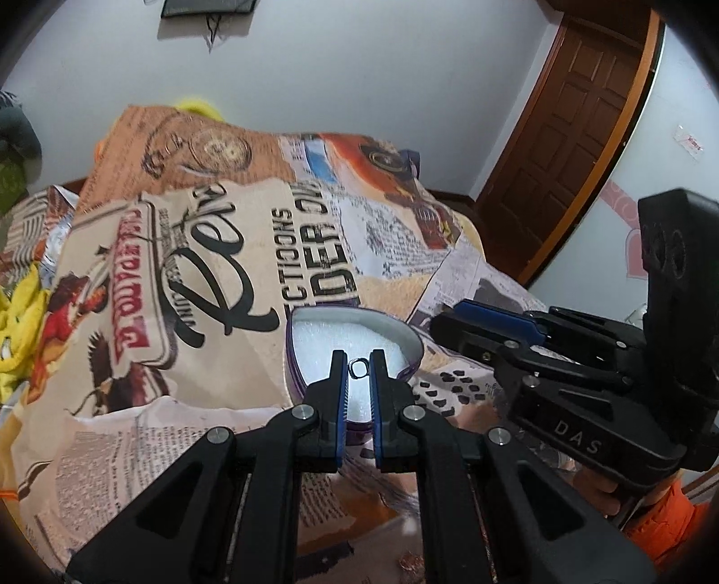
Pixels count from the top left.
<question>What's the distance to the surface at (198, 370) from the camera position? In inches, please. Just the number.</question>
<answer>6.3</answer>
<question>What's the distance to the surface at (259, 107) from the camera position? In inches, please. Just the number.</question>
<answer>40.5</answer>
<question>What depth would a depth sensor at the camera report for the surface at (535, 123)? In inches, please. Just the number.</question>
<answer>56.2</answer>
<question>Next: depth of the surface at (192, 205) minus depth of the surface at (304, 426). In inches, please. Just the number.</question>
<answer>9.1</answer>
